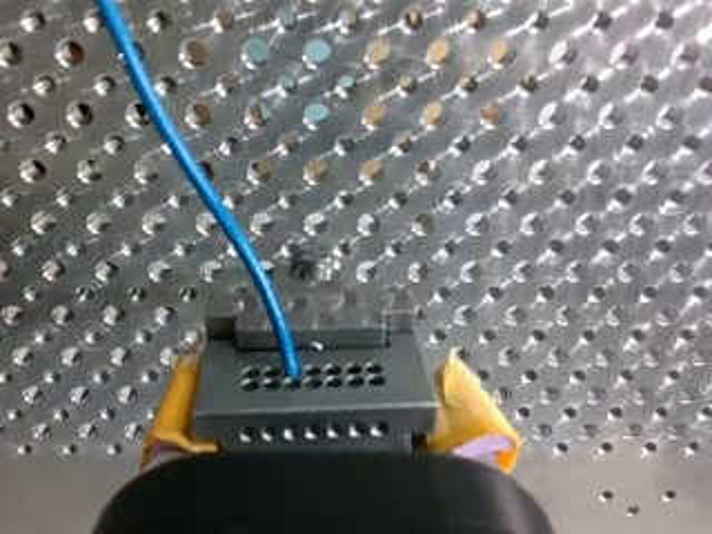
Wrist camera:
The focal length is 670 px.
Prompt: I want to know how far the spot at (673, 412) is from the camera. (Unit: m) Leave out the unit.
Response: 0.302

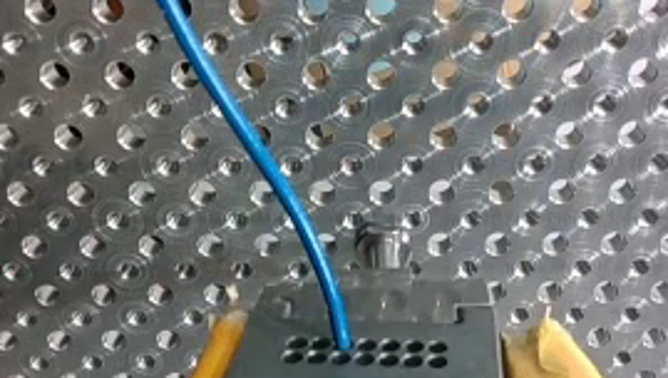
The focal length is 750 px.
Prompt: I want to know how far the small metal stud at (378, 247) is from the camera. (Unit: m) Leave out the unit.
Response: 0.251

